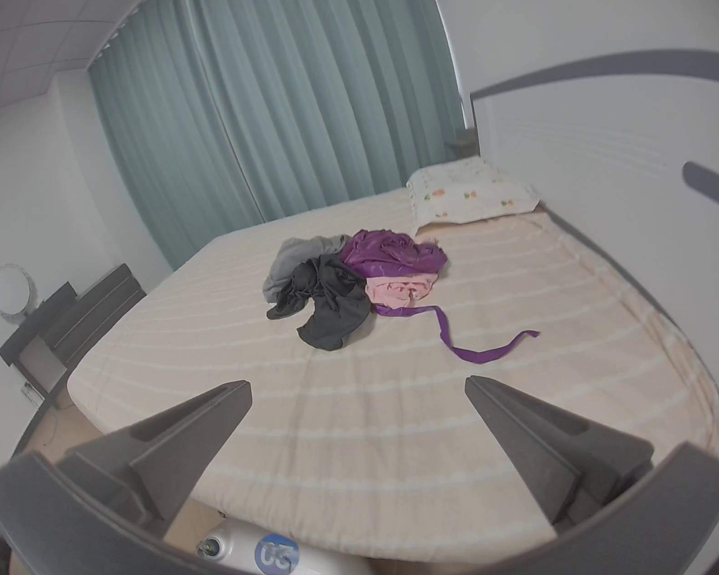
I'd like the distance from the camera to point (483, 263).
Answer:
Around 55.4 cm.
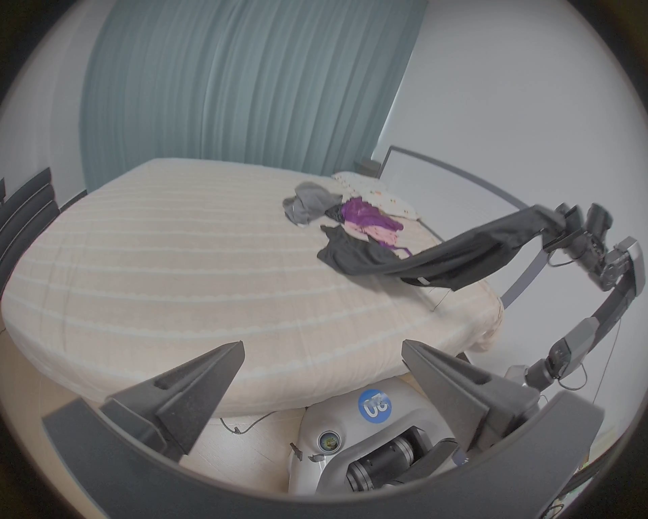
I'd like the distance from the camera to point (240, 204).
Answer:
Around 62.6 cm.
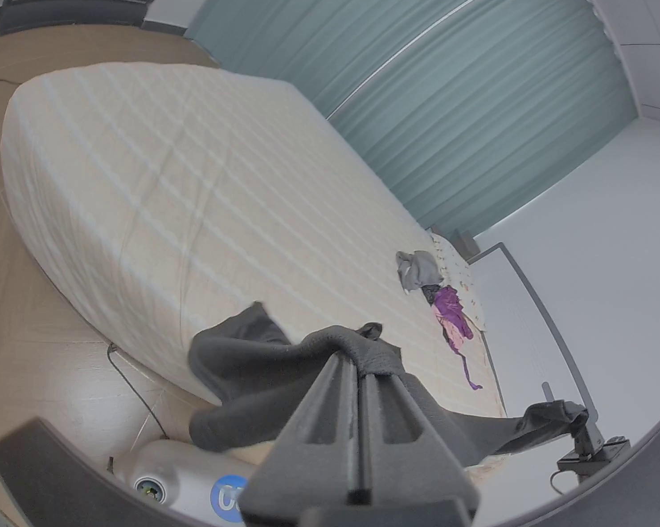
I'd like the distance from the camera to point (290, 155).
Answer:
Around 73.6 cm.
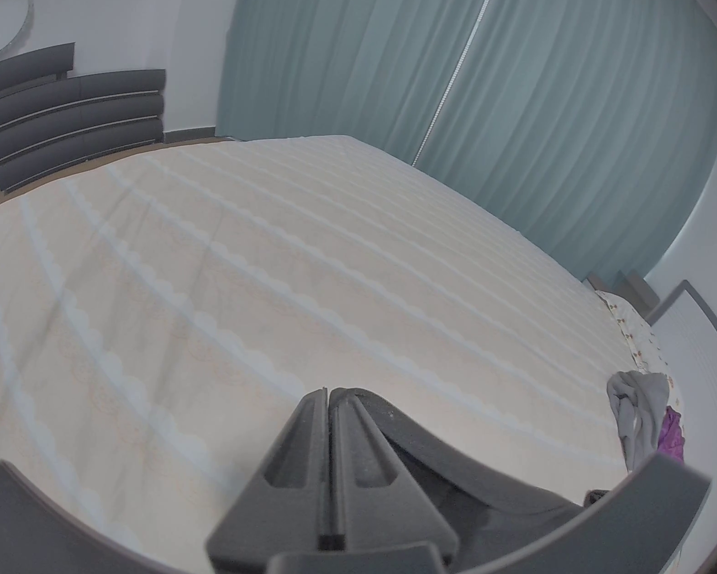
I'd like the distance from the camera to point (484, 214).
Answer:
Around 88.4 cm.
